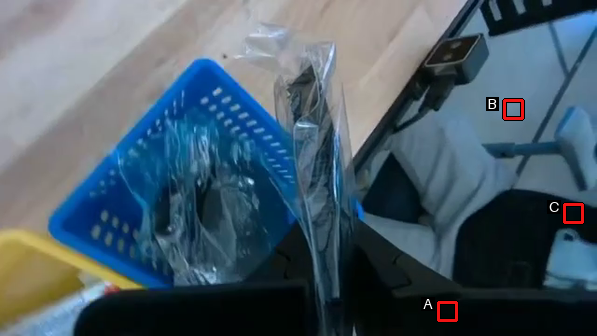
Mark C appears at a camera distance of 0.63 meters.
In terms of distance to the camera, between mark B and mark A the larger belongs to mark B.
